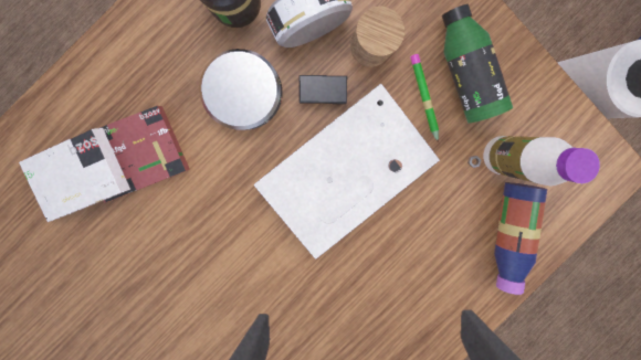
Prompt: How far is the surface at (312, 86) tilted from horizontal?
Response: around 0 deg

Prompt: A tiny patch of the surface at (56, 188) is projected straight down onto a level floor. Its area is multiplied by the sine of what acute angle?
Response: around 76 deg

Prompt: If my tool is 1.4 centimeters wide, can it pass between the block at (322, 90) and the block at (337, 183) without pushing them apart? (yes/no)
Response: no

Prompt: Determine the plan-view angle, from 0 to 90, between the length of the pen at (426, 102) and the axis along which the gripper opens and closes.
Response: around 74 deg

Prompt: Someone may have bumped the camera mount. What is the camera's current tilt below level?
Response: around 83 deg

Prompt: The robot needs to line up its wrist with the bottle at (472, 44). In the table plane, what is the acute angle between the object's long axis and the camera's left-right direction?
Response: around 69 deg

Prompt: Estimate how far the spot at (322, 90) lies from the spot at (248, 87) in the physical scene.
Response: around 7.9 centimeters

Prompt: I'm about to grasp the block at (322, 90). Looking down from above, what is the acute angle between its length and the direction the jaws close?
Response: around 1 deg

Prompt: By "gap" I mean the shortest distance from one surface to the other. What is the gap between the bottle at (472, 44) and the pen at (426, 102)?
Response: around 2.7 centimeters

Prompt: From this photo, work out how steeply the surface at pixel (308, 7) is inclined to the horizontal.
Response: around 4 deg

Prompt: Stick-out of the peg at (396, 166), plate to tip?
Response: around 0.8 centimeters

